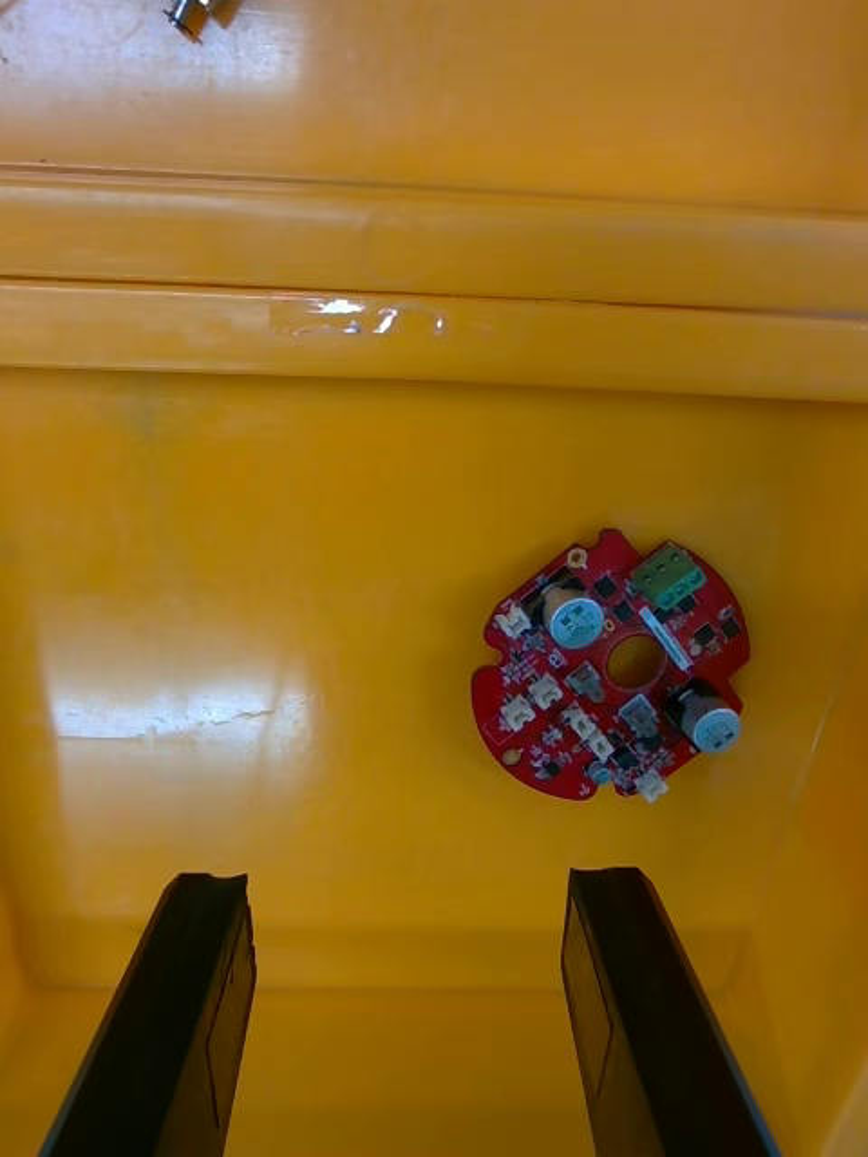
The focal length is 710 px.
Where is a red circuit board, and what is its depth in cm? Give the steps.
Position in the image: (532, 709)
Opposite edges: (508, 769), (710, 567)
Size in pixels = sqrt((710 - 508)^2 + (769 - 567)^2) = 286 px
True size: about 9.1 cm
Distance from the camera = focal length * true size / size in pixels = 710 * 9.1 / 286 = 22.6 cm
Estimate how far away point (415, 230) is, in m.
0.12
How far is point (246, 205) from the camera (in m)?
0.12
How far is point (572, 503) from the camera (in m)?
0.21
